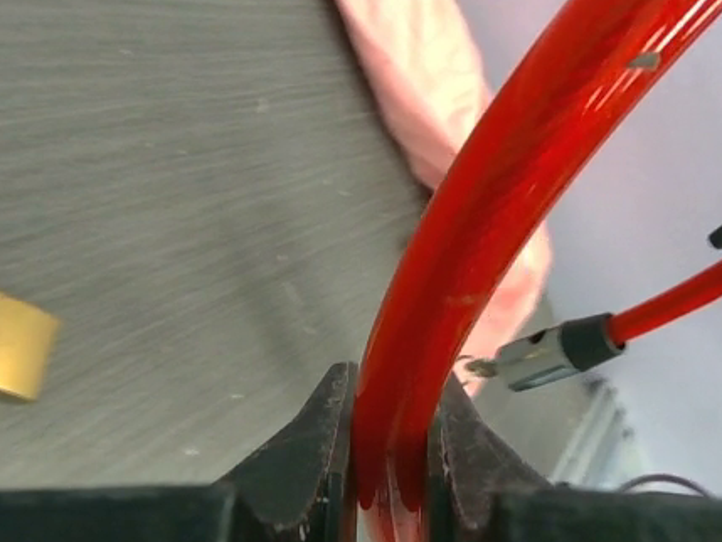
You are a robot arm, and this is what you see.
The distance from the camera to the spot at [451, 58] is 658 millimetres.
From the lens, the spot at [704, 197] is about 683 millimetres away.
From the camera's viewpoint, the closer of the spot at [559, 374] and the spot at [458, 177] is the spot at [458, 177].
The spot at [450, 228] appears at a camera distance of 79 millimetres.
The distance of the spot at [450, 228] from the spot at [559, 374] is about 232 millimetres.
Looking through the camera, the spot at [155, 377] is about 345 millimetres away.
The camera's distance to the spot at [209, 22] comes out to 457 millimetres.
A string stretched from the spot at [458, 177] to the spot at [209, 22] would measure 426 millimetres.
